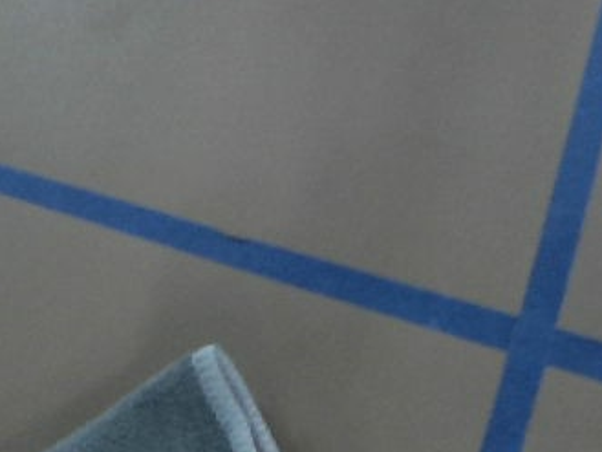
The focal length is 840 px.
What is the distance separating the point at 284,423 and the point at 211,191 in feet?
0.255

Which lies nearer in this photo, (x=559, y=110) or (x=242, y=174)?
(x=559, y=110)

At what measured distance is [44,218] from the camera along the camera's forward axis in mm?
294

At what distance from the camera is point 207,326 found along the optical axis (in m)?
0.262

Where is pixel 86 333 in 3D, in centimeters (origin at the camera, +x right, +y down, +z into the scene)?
(-6.9, 3.5, 27.6)

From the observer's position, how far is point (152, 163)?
0.286 m

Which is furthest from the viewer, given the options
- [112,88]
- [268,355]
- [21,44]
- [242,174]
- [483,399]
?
[21,44]

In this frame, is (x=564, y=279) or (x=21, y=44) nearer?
(x=564, y=279)

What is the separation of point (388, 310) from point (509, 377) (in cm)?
3.8

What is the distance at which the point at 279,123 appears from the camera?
27.4 cm

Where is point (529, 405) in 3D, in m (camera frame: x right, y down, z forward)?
(0.060, 0.047, 0.226)

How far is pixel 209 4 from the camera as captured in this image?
0.298m

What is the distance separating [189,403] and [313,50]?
11.9 centimetres

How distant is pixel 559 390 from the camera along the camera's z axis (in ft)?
0.737

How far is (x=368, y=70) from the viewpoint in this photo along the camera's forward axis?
0.882ft

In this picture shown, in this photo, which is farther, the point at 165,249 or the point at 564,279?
the point at 165,249

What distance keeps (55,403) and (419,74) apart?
0.509 ft

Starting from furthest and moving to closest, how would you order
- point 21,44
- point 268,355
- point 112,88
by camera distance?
point 21,44 → point 112,88 → point 268,355

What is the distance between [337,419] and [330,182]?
7.1 cm

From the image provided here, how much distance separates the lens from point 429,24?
0.266m

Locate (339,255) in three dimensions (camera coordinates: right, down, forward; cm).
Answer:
(1.1, 0.9, 25.5)

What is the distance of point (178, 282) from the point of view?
0.885ft
